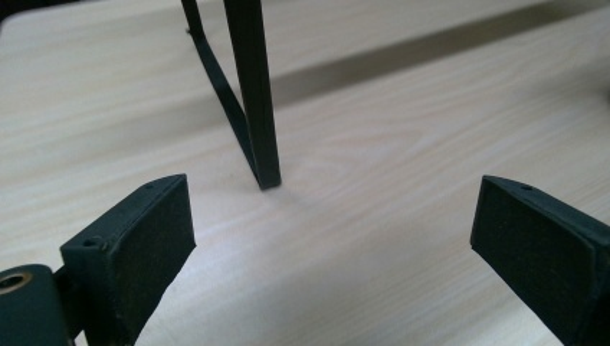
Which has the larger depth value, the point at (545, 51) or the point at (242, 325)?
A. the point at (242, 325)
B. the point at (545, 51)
B. the point at (545, 51)
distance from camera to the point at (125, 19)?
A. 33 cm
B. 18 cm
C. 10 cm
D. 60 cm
A. 33 cm
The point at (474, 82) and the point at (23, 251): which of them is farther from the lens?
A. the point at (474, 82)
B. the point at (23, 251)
A. the point at (474, 82)
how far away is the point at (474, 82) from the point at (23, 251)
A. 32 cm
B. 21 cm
A. 32 cm
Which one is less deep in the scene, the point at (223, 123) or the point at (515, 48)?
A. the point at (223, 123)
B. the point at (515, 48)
A. the point at (223, 123)
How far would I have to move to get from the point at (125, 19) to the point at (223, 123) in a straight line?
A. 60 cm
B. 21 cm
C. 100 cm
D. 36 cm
B. 21 cm
